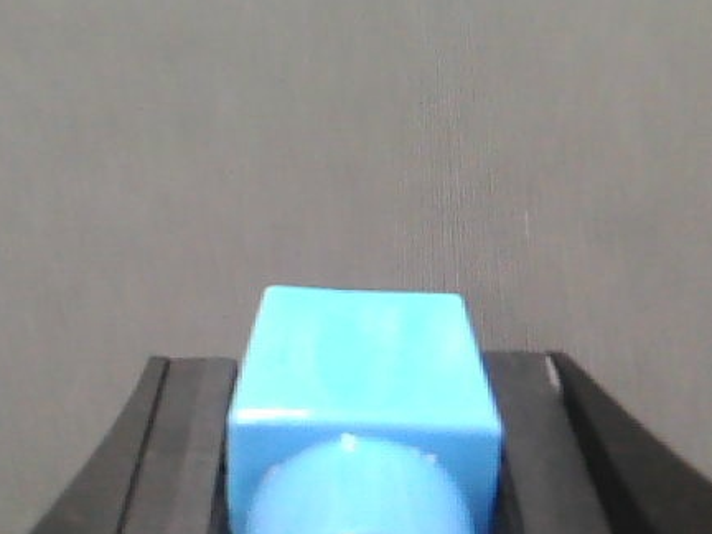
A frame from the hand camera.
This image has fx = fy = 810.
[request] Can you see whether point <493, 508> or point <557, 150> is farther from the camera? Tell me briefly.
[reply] Farther: point <557, 150>
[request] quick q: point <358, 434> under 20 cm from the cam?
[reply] yes
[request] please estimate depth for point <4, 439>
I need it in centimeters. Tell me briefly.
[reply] It's about 33.8 cm away.
